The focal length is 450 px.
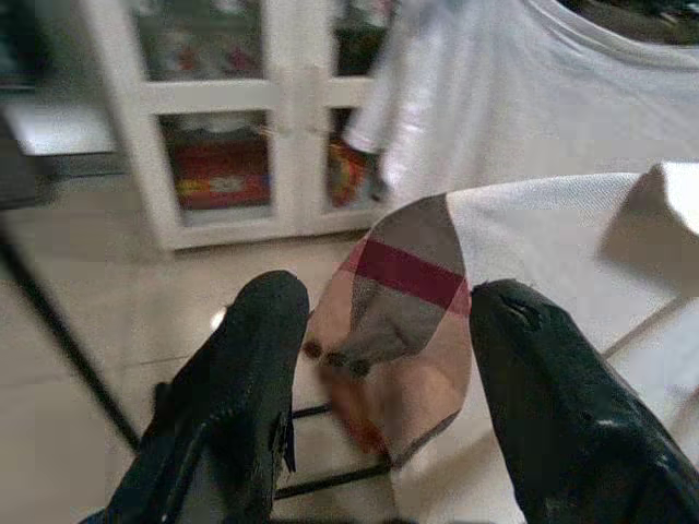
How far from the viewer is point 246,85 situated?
0.863m

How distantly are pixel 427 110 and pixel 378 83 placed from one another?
67 millimetres

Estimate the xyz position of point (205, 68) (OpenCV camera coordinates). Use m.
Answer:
(-0.314, -0.415, 0.925)

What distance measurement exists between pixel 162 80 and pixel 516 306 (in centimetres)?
99.8

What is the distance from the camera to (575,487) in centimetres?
6.4

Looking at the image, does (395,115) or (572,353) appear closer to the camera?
(572,353)

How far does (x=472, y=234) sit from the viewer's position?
0.262 m

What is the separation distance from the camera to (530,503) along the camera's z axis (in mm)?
73

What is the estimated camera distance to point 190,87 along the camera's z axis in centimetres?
84.0

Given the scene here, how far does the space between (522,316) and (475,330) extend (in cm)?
2.1

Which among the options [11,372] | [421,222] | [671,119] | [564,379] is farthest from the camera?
[11,372]

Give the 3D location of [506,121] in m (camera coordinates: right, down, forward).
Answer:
(0.156, -0.146, 0.450)

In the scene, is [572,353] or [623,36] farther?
[623,36]

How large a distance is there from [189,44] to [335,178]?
1.403 ft

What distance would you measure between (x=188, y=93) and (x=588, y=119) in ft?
2.347

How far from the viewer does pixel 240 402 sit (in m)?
0.061

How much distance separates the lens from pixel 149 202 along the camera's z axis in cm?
96.8

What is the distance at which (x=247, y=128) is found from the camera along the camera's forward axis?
0.975m

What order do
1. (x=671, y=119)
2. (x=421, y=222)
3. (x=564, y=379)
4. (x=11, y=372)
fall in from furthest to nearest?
(x=11, y=372), (x=671, y=119), (x=421, y=222), (x=564, y=379)

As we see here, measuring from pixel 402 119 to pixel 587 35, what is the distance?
0.185 meters

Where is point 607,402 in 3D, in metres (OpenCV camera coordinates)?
(0.036, 0.020, 0.062)

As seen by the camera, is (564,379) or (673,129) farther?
(673,129)

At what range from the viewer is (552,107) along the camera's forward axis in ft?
1.405
